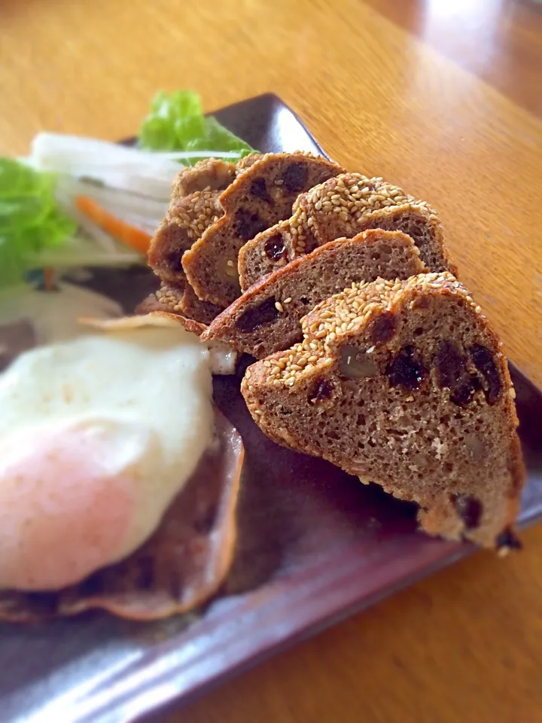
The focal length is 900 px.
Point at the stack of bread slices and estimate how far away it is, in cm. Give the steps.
Location: (348, 333)
Edge pixels: (194, 167), (516, 544)
Apparent size = sqrt((516 - 194)**2 + (544 - 167)**2) = 496 px
Physical size ~ 13.6 cm
Depth = focal length * physical size / apparent size = 900 * 13.6 / 496 = 24.7 cm
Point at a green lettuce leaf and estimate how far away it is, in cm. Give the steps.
Location: (186, 126)
Edge pixels: (147, 116), (254, 149)
Apparent size = sqrt((254 - 147)**2 + (149 - 116)**2) = 112 px
Physical size ~ 4.3 cm
Depth = focal length * physical size / apparent size = 900 * 4.3 / 112 = 34.6 cm
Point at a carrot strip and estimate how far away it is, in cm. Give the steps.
Location: (114, 224)
Edge pixels: (75, 198), (148, 248)
Apparent size = sqrt((148 - 75)**2 + (248 - 198)**2) = 88 px
Physical size ~ 3.2 cm
Depth = focal length * physical size / apparent size = 900 * 3.2 / 88 = 32.7 cm
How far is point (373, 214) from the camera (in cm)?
25.8
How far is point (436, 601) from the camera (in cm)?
23.7
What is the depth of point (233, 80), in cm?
40.3
